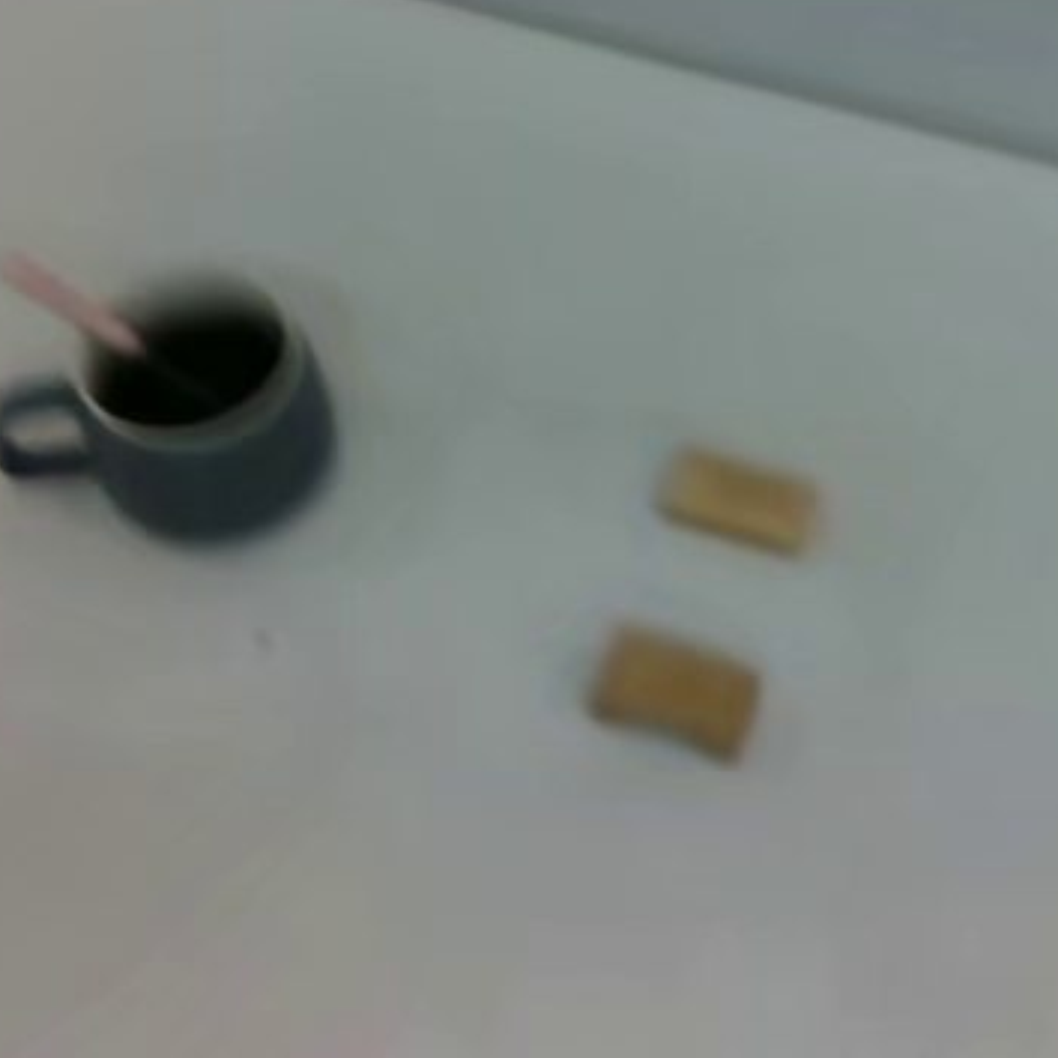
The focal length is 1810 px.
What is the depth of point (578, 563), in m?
0.733
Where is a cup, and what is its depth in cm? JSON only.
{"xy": [213, 458], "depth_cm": 67.0}
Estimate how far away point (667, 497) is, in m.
0.741
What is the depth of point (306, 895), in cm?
65.3
